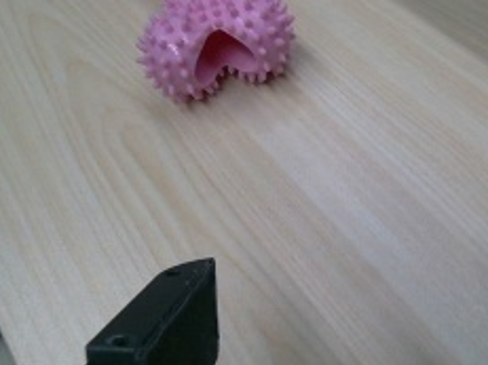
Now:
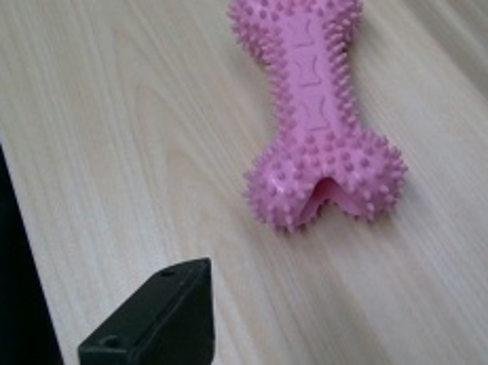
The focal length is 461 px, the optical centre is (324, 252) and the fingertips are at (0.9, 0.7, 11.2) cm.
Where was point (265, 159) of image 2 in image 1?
[153, 23]
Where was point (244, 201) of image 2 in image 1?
[142, 75]
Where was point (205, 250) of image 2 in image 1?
[112, 138]
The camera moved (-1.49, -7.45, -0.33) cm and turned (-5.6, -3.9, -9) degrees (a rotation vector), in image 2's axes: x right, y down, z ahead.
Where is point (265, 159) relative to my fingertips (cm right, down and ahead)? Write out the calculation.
Same point in image 1: (153, 23)
Lens distortion: small
Corrected for the turn = (153, 23) rotated by (5.6, 3.9, 9) degrees = (222, -54)
Shift in y = -54 − 159 = -213 px
Pixels from centre = -54 − 252 = -306 px
Depth = (focal length × move down − pixels from centre × move ahead) / shift = (461 × (-7.45) − (-306) × (-0.33)) / (-213) = (-3434.45 − 100.98) / (-213) = -3535.43 / (-213) = 16.6 cm
Right of the camera = (x − centre x) × depth / focal length = (265 − 324) × 16.6 / 461 = -2.1 cm
Down from the camera = (y − centre y) × depth / focal length = (159 − 252) × 16.6 / 461 = -3.3 cm
From the fingertips = (right, down, depth) − fingertips = (-2.1, -3.3, 16.6) − (0.9, 0.7, 11.2) = (-3.0, -4.0, 5.4) cm
Between the fingers? no
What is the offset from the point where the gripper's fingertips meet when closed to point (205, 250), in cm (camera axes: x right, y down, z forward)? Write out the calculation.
Same point in image 1: (112, 138)
Lens distortion: small
Corrected for the turn = (112, 138) rotated by (5.6, 3.9, 9) degrees = (166, 63)
Shift in y = 63 − 250 = -187 px
Pixels from centre = 63 − 252 = -189 px
Depth = (focal length × move down − pixels from centre × move ahead) / shift = (461 × (-7.45) − (-189) × (-0.33)) / (-187) = (-3434.45 − 62.37) / (-187) = -3496.82 / (-187) = 18.7 cm
Right of the camera = (x − centre x) × depth / focal length = (205 − 324) × 18.7 / 461 = -4.8 cm
Down from the camera = (y − centre y) × depth / focal length = (250 − 252) × 18.7 / 461 = -0.1 cm
From the fingertips = (right, down, depth) − fingertips = (-4.8, -0.1, 18.7) − (0.9, 0.7, 11.2) = (-5.7, -0.8, 7.5) cm
Between the fingers? no
